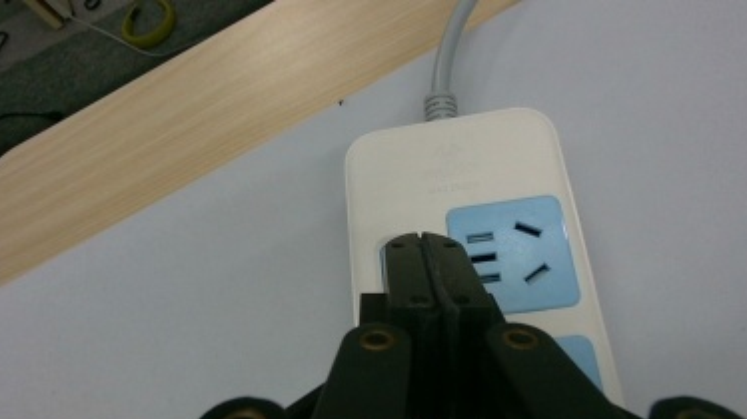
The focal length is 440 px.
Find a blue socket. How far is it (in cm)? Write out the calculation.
Position in the image: (512, 256)
Endpoints: (504, 202), (521, 312)
Size in the image = √((521 - 504)² + (312 - 202)²) = 111 px
Physical size ≈ 3.4 cm
Depth = focal length · physical size / size in the image = 440 · 3.4 / 111 = 13.5 cm
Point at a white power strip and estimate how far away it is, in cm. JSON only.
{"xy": [482, 180], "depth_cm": 13.7}
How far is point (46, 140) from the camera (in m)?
0.25
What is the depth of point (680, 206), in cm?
15.5
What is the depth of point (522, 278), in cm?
12.6
